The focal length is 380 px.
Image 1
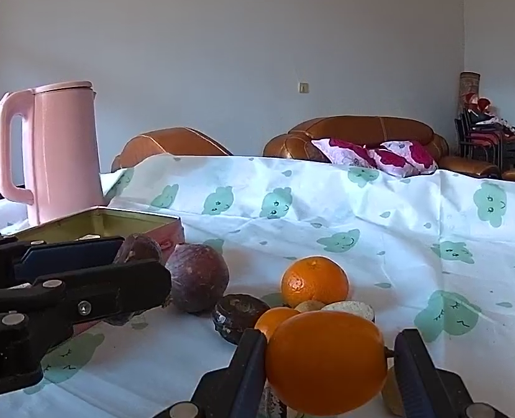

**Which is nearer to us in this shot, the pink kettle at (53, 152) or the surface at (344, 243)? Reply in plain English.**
Of the pink kettle at (53, 152) and the surface at (344, 243), nearest the camera position is the surface at (344, 243).

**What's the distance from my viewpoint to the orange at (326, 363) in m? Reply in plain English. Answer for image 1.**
From where the picture was taken, the orange at (326, 363) is about 0.10m away.

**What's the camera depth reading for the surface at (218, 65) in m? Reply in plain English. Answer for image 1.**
The distance between the camera and the surface at (218, 65) comes out to 2.71m.

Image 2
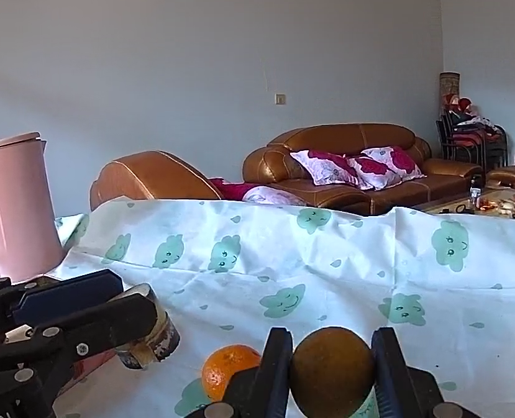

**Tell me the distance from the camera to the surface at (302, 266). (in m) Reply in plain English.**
The distance between the camera and the surface at (302, 266) comes out to 0.45m.

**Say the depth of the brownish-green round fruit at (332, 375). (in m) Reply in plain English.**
From the lens, the brownish-green round fruit at (332, 375) is about 0.10m away.

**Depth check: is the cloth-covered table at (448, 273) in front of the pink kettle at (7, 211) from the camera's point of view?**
yes

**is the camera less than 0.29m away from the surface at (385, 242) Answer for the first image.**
no

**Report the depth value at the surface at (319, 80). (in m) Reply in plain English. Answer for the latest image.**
Measured from the camera, the surface at (319, 80) is 3.28m away.

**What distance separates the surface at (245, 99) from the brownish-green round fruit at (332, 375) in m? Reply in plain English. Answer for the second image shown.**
In the real scene, the surface at (245, 99) and the brownish-green round fruit at (332, 375) are separated by 3.00m, point to point.

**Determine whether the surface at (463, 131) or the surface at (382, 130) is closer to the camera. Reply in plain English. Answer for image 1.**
Looking at the surface at (463, 131) and the surface at (382, 130), what sits nearer the lens is the surface at (382, 130).

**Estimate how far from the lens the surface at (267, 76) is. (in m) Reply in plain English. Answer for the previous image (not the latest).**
Measured from the camera, the surface at (267, 76) is 2.92m away.

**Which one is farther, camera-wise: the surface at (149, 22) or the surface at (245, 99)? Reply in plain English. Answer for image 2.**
When the surface at (149, 22) and the surface at (245, 99) are compared by camera distance, the farther is the surface at (245, 99).

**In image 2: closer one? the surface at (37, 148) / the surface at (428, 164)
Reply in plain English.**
Weighing the surface at (37, 148) against the surface at (428, 164) for camera distance, the nearer is the surface at (37, 148).

